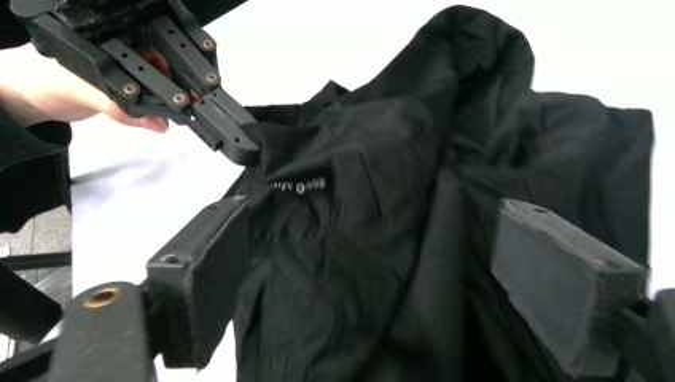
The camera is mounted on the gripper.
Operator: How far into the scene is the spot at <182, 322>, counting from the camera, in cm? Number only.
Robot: 6.4
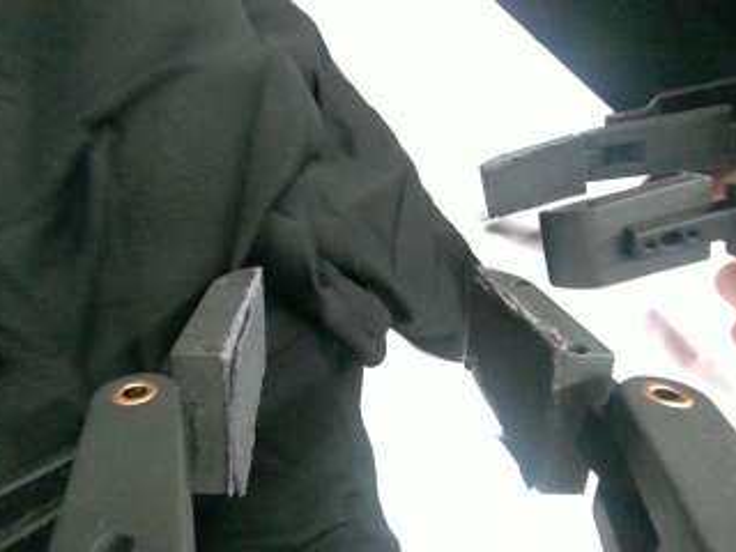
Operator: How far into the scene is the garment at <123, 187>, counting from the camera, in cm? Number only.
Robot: 11.0
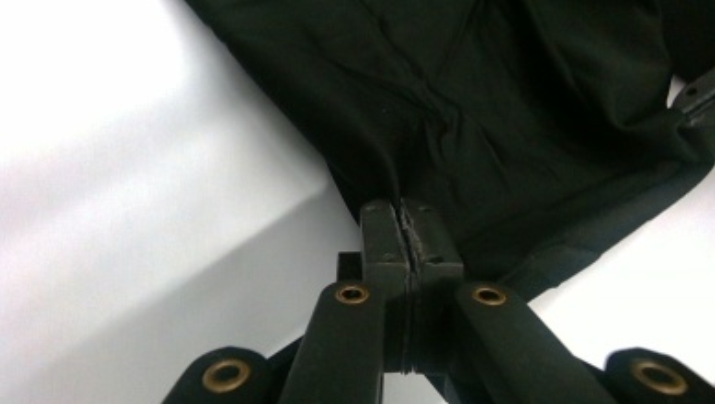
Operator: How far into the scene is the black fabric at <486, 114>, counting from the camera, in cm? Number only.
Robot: 17.0
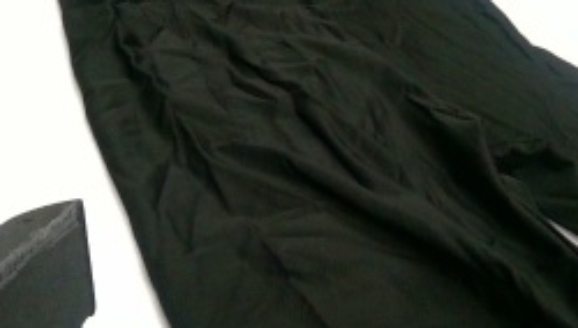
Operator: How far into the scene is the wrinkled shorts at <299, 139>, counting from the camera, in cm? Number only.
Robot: 25.8
